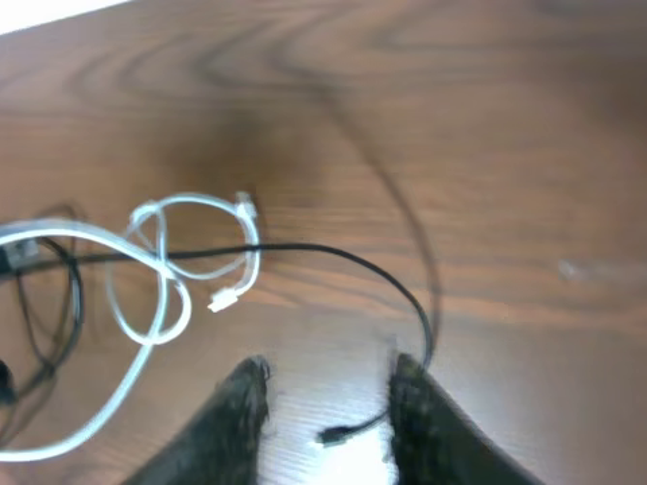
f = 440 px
The distance from the camera to pixel <549, 97> is 13.3 inches.
The depth at pixel <502, 403> is 12.8 inches.
From the lens, pixel <357, 350> is about 14.6 inches away.
By my estimate, pixel <604, 76> is 12.8 inches from the camera.
